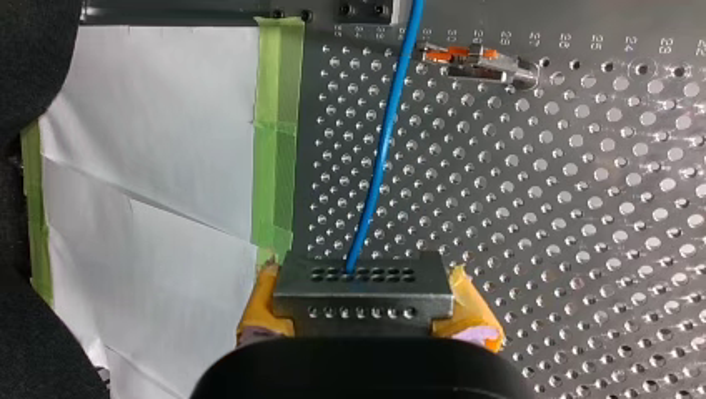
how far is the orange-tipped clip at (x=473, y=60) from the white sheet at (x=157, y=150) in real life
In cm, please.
44.8
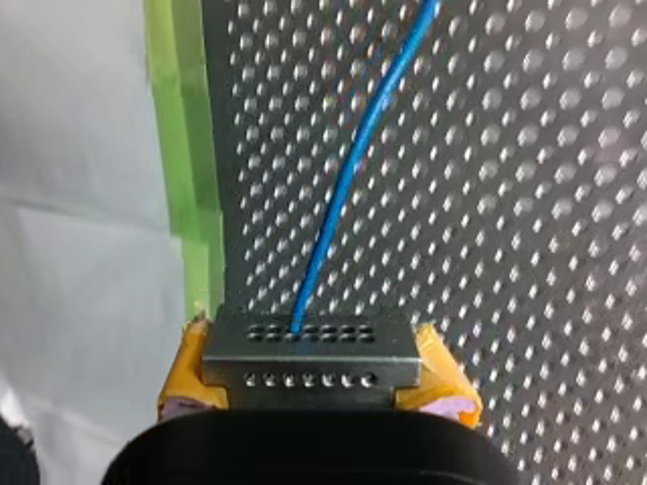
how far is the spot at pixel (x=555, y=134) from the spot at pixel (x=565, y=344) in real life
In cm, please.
12.2
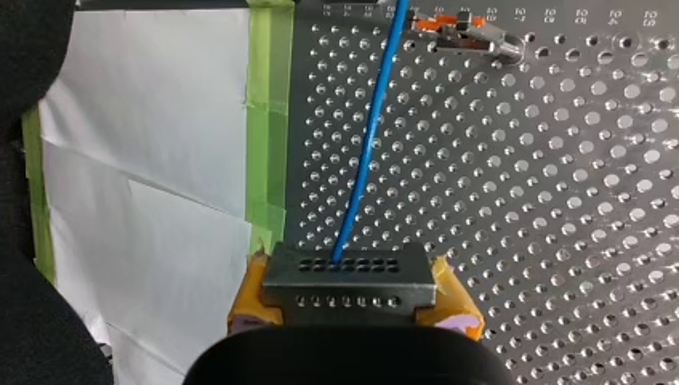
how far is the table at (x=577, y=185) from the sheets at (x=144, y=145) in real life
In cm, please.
46.9
